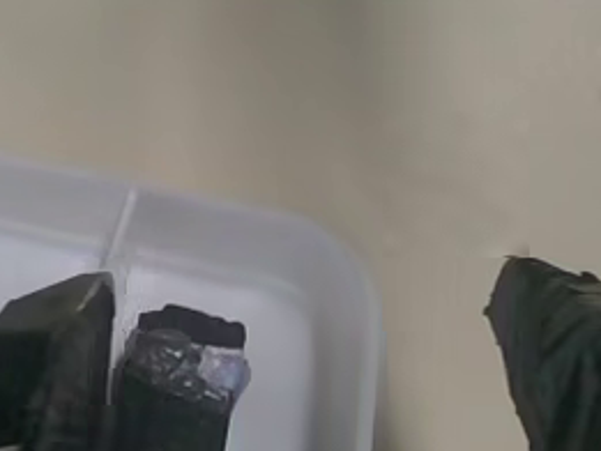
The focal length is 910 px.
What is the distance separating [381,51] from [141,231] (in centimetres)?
7.4

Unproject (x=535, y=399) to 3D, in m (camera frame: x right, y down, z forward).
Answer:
(0.023, 0.017, 0.092)

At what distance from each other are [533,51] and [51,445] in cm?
16.2

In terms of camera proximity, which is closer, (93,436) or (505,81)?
(93,436)

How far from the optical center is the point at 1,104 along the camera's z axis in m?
0.166

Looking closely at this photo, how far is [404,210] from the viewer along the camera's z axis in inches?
6.68

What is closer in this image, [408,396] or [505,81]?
[408,396]

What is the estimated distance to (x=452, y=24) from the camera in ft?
0.674

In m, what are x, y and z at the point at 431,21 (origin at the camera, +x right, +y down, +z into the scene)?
(0.029, -0.045, 0.205)

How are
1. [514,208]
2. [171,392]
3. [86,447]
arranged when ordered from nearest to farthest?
[86,447]
[171,392]
[514,208]

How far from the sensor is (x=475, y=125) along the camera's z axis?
0.616 ft

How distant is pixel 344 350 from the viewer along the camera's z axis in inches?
5.67

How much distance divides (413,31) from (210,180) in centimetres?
6.5

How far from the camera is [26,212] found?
0.488 ft

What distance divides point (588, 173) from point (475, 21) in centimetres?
4.6

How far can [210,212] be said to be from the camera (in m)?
0.149

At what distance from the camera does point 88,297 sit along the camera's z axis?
10.3 cm

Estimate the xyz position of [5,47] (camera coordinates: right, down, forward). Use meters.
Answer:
(-0.058, -0.035, 0.175)

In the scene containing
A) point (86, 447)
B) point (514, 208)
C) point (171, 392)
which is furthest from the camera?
point (514, 208)

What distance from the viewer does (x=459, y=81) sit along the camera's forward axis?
0.638 feet

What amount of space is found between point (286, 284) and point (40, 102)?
60 mm

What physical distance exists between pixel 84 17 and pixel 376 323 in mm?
91

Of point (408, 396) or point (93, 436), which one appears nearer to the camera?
point (93, 436)
